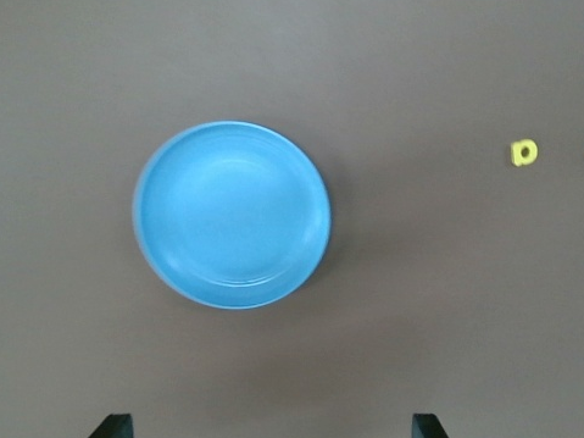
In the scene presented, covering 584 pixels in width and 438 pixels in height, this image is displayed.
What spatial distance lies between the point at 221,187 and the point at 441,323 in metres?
0.293

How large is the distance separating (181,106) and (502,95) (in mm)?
324

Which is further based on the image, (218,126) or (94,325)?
(94,325)

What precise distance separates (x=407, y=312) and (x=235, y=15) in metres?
0.360

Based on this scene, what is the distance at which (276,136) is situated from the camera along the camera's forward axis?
1.510ft

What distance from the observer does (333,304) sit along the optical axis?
52.9cm

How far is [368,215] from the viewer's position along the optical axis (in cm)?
50.6

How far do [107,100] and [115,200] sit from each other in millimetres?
101

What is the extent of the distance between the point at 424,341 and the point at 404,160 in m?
0.212

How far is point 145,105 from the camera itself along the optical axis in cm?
47.8

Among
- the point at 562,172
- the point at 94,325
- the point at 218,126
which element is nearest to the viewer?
the point at 218,126

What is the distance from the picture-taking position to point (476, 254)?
1.694ft

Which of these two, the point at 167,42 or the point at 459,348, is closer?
the point at 167,42

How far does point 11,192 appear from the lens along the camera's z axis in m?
0.498

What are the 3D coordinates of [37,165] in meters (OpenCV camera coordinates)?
(-0.261, -0.054, 0.491)

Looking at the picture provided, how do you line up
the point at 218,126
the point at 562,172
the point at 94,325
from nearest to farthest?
the point at 218,126, the point at 562,172, the point at 94,325

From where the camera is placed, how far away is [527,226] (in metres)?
0.509

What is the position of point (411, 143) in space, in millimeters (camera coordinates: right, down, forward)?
(123, -77, 488)

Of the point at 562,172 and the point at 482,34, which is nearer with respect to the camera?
the point at 482,34

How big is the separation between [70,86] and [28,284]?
0.724ft

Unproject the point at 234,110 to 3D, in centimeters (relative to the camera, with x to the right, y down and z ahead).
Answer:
(-5.7, -10.8, 48.0)

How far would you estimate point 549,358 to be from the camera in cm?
54.6

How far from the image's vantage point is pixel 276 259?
0.507 metres
